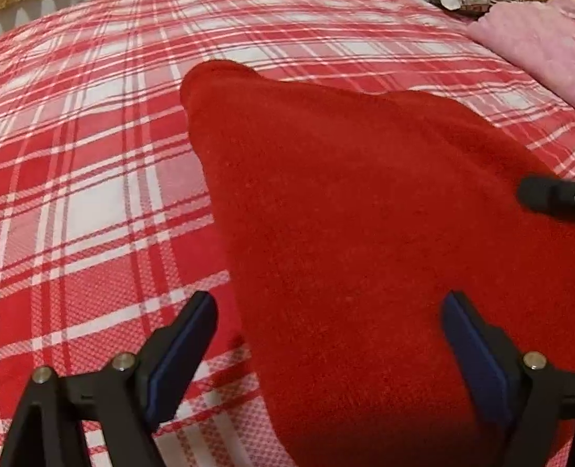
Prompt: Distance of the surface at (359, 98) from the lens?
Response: about 19.9 cm

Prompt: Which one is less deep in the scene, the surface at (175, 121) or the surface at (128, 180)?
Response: the surface at (128, 180)

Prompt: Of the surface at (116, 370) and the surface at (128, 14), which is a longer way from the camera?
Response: the surface at (128, 14)

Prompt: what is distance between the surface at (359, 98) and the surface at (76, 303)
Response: about 21.0 cm

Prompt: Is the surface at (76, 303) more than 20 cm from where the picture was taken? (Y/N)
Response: N

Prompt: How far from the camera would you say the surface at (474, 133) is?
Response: about 17.4 cm

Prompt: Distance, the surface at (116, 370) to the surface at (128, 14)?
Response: about 73.1 cm

